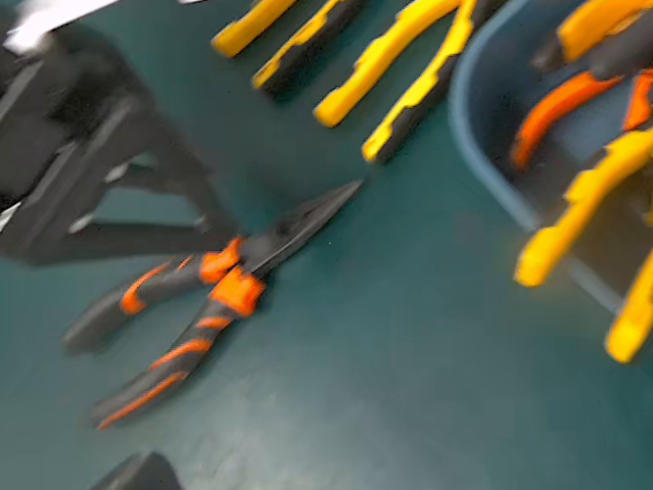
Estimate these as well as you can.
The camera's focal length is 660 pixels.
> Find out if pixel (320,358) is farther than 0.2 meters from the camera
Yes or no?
Yes.
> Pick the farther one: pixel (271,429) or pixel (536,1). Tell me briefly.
Pixel (271,429), by depth.
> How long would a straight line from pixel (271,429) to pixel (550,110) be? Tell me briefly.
Approximately 0.197 meters.
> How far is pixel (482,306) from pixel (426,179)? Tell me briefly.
About 0.071 meters, straight-line.
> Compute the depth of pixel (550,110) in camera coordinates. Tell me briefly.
Depth: 0.314 meters.
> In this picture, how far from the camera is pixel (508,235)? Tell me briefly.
0.326 meters.
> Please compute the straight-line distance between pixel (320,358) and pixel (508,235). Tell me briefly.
Roughly 0.108 meters.
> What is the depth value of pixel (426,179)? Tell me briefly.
0.352 meters or so.
